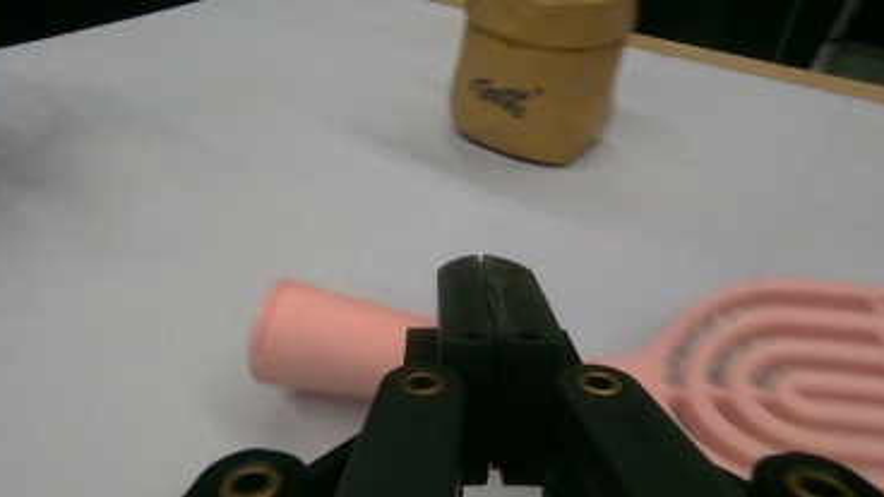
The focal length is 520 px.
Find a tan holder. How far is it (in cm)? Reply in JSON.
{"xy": [544, 44], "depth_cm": 22.1}
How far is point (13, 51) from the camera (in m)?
0.38
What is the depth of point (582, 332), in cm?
18.0
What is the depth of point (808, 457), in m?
0.06
